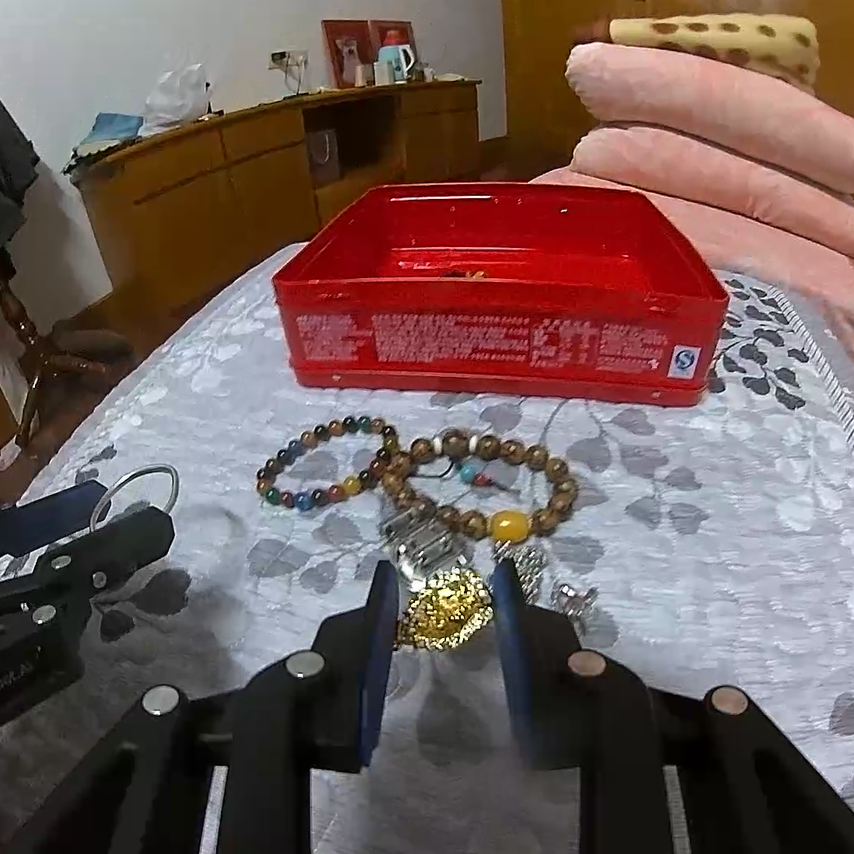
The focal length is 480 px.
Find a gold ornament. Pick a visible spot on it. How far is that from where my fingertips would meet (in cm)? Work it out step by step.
Where the fingertips would meet: at (449, 591), depth ≈ 12.9 cm
Gold ornament: at (450, 611), depth ≈ 11.4 cm
Ahead = object depth - fingertip depth = 11.4 - 12.9 = -1.5 cm
Right of the fingertips ≈ 0.0 cm
Down from the fingertips ≈ 0.1 cm
Total distance = √(ahead² + right² + down²) = √((-1.5)² + 0.0² + 0.1²) = 1.5 cm
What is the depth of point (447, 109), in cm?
206.5
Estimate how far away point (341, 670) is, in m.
0.075
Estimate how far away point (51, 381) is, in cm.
113.5
